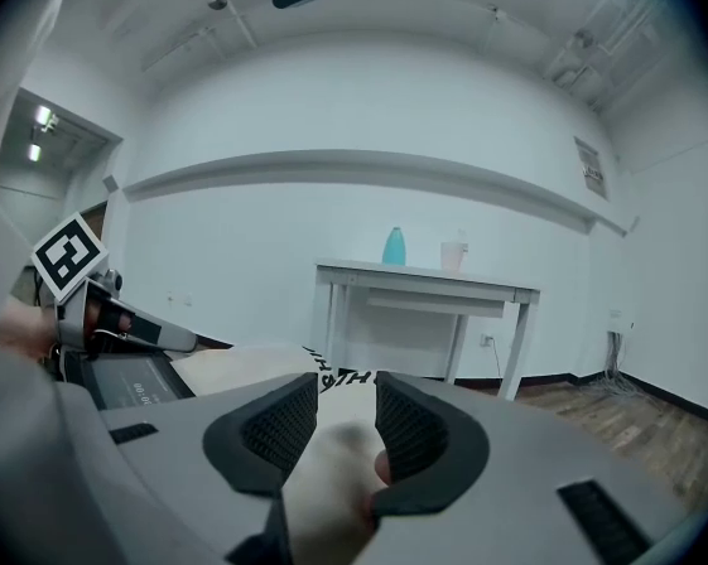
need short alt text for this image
Fisheye gripper view of a white room with a teal vessel and a pale pink cup on a table.
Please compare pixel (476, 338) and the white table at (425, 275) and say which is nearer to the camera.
The white table at (425, 275) is nearer the lens.
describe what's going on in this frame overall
A wide fisheye view looks past a gripper's two dark textured jaws into a plain white room. A pale table stands near the far wall with a couple of items on top, and a second device carrying a black-and-white square marker is at the left. Wood flooring and a bundle of loose cables are visible on the right.
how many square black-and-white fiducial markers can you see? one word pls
One
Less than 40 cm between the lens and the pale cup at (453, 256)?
No.
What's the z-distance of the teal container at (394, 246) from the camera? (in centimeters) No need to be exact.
62 cm, roughly.
